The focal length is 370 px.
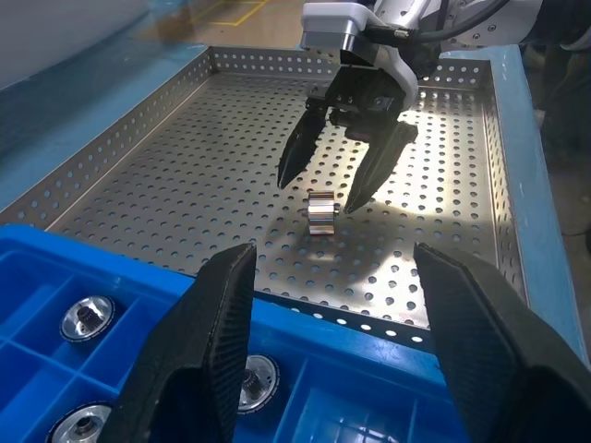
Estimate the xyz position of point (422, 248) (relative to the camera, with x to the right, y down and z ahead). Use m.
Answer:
(0.035, 0.006, 0.099)

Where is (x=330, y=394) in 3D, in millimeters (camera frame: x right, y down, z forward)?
(19, 92, 197)

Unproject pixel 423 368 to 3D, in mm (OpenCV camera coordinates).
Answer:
(58, 64, 161)

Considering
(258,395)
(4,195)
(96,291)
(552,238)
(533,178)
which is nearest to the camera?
(258,395)

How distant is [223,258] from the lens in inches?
3.50

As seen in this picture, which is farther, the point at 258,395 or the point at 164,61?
the point at 164,61

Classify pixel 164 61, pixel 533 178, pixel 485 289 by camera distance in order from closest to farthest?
pixel 485 289 < pixel 533 178 < pixel 164 61

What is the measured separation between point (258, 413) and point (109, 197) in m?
0.277

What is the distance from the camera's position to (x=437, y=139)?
0.387 metres

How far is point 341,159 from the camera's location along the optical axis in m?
0.382

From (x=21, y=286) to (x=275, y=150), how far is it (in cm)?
26.1

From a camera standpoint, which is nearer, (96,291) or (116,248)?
(96,291)

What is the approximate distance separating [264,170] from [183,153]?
0.106 metres

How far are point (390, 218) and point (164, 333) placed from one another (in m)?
0.266

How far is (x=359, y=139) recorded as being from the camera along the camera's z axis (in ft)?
0.942

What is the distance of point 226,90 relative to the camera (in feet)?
1.695

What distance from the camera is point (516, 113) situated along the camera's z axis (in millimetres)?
407

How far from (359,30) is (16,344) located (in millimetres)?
271

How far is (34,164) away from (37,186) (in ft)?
0.389

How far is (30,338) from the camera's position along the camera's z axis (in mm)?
215

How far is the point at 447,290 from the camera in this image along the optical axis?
83mm

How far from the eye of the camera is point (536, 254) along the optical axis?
26.5 centimetres

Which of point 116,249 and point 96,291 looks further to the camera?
point 116,249
